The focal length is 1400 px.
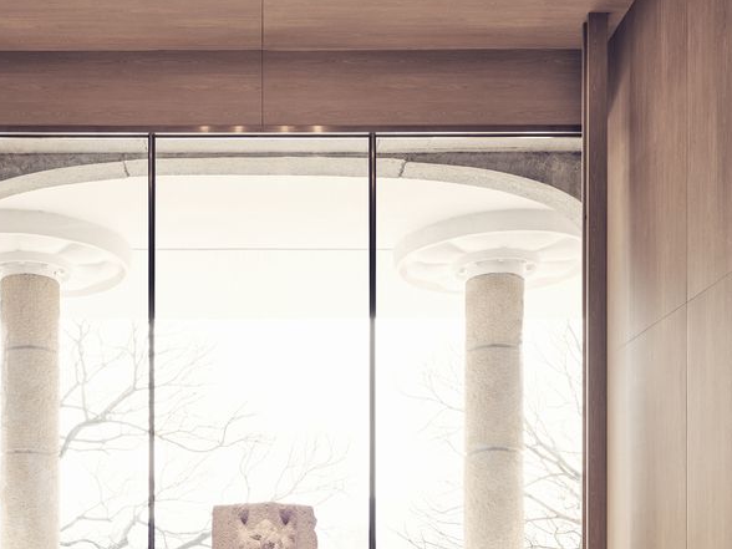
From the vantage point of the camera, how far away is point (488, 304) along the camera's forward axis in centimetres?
803

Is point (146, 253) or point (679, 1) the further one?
point (146, 253)

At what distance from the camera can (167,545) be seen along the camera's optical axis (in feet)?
25.5

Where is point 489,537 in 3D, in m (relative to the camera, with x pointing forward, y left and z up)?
(7.94, -0.70, -1.49)

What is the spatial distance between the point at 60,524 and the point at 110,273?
4.81 ft

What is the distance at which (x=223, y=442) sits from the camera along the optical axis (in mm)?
7910

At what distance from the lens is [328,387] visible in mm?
7957

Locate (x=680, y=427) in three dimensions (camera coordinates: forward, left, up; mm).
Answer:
(6420, -1421, -698)

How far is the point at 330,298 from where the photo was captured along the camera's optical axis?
806 centimetres

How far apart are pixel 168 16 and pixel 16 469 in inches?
104

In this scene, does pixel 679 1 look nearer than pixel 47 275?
Yes

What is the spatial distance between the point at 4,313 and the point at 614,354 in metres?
3.41

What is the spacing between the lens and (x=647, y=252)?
7.04m

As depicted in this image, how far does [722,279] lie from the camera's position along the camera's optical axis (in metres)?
5.88

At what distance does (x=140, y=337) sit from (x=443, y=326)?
174 cm

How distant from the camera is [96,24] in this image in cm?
765

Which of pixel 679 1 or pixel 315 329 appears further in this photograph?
pixel 315 329

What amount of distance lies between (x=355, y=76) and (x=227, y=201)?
103cm

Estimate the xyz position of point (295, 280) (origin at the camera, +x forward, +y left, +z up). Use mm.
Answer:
(8080, 409, -37)

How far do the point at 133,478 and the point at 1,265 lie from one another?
1.46 m

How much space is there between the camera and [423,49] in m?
8.12
